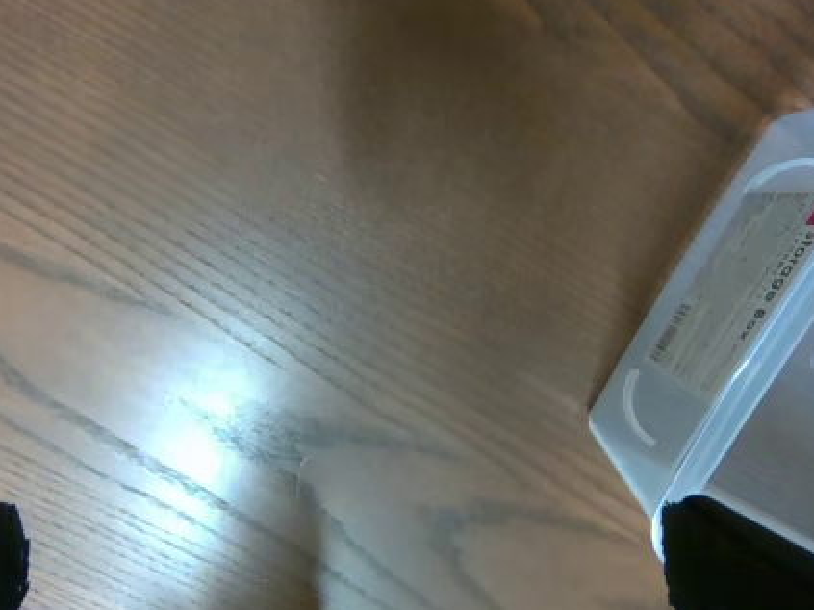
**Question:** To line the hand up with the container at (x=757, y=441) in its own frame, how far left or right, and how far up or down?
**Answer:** Right by 18.8 centimeters, down by 11.7 centimeters

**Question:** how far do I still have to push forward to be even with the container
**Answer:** About 16.9 centimeters

